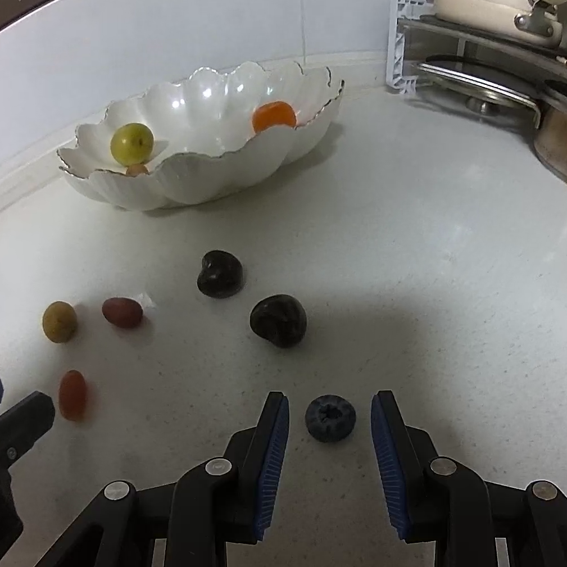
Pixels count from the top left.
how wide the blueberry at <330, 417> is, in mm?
23mm
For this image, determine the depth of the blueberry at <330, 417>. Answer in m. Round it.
0.15m
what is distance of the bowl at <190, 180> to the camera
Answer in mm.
208mm
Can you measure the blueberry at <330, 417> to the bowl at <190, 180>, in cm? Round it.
17cm
